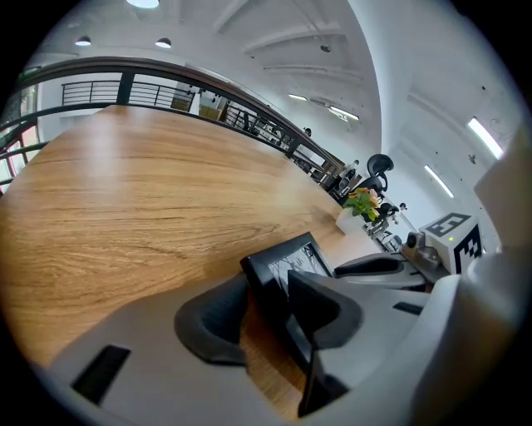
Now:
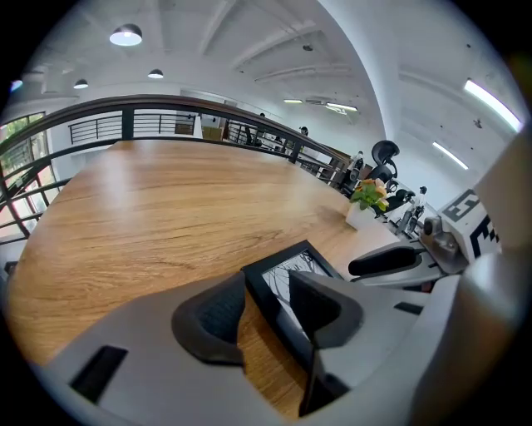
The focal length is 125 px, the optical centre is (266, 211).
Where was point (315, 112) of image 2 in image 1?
[317, 113]
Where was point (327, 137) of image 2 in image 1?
[324, 140]
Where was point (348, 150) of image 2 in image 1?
[342, 157]
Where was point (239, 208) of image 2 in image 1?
[237, 195]
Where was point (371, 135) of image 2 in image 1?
[366, 145]
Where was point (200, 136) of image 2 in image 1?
[197, 114]
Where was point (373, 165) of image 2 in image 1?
[365, 176]
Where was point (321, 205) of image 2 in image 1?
[314, 205]
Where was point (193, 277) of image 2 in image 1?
[184, 268]
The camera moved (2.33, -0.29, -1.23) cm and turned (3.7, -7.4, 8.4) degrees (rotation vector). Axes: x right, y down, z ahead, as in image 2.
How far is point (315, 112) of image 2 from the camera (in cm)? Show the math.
Same point in image 1: (317, 113)
Lens distortion: too large to triangulate
Depth by eye ≈ 420.5 cm
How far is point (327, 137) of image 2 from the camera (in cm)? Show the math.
Same point in image 1: (324, 140)
Lens distortion: too large to triangulate
Depth by eye ≈ 427.2 cm
